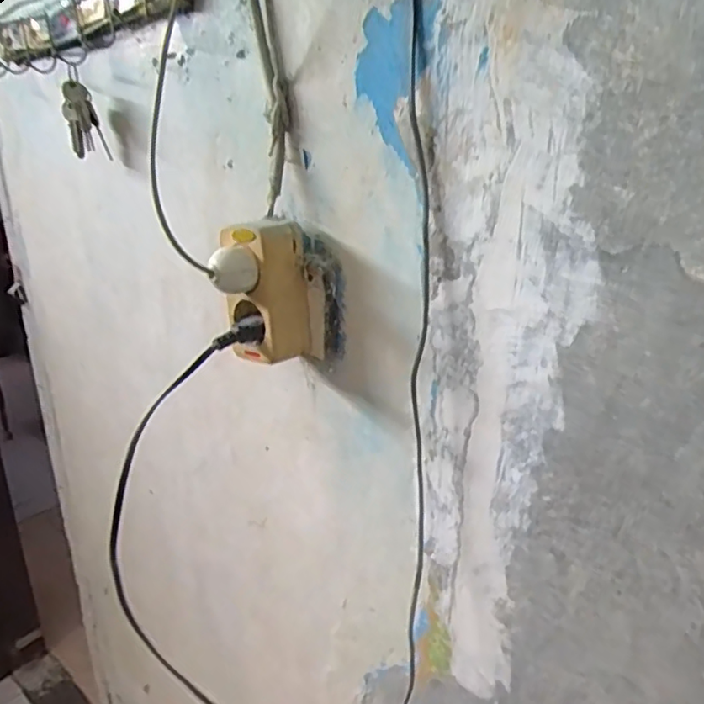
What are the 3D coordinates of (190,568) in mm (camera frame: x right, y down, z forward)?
(-204, 273, 760)

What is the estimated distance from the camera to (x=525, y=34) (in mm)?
319

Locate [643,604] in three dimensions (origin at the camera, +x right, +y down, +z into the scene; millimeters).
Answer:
(183, 158, 366)

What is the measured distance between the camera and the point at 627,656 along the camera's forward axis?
0.383 metres

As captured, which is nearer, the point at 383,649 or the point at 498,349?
the point at 498,349

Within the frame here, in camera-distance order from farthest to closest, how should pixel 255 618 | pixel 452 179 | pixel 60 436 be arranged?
pixel 60 436 → pixel 255 618 → pixel 452 179

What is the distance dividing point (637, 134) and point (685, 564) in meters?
0.247

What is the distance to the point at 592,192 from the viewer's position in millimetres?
319

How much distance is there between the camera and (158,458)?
73.5 centimetres

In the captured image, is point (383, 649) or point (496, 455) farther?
point (383, 649)

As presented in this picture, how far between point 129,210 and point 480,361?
1.630 ft

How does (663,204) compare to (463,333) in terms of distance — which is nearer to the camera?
(663,204)

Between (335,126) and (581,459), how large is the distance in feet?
0.955

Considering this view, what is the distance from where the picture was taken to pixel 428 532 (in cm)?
46.6

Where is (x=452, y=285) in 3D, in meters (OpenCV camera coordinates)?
(0.069, -0.045, 0.395)

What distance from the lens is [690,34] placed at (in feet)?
0.875

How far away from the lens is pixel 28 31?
2.425ft

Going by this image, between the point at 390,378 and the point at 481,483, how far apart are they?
103 millimetres

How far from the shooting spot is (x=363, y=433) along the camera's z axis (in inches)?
19.19

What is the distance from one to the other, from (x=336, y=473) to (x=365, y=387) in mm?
101

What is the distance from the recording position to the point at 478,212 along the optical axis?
367mm

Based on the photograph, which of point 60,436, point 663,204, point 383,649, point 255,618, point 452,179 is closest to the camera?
point 663,204

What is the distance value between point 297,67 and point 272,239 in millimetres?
136
